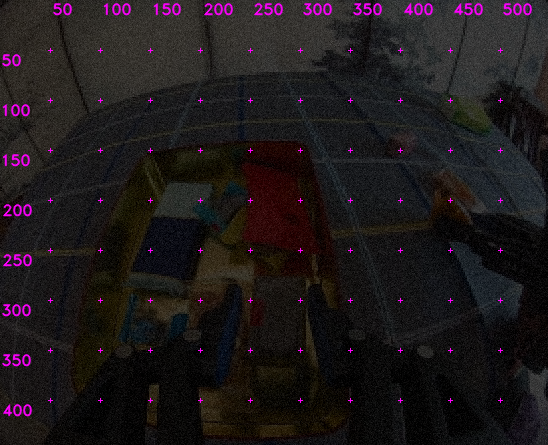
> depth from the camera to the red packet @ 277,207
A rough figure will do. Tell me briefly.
I'd estimate 0.19 m.
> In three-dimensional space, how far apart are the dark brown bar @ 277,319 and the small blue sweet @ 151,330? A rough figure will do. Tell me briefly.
Close to 0.09 m.
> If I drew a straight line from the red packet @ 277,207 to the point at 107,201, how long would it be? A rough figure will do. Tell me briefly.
That's roughly 0.22 m.
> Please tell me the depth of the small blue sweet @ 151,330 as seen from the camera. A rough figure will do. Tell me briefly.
The depth is 0.14 m.
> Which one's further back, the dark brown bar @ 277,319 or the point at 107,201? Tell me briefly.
The point at 107,201 is further away.
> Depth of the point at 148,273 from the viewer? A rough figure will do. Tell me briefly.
The depth is 0.17 m.
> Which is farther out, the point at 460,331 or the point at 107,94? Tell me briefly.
The point at 107,94 sits farther back.
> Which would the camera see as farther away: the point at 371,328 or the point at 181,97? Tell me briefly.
The point at 181,97 lies farther out.
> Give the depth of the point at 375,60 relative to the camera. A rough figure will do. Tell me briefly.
Somewhere near 0.61 m.
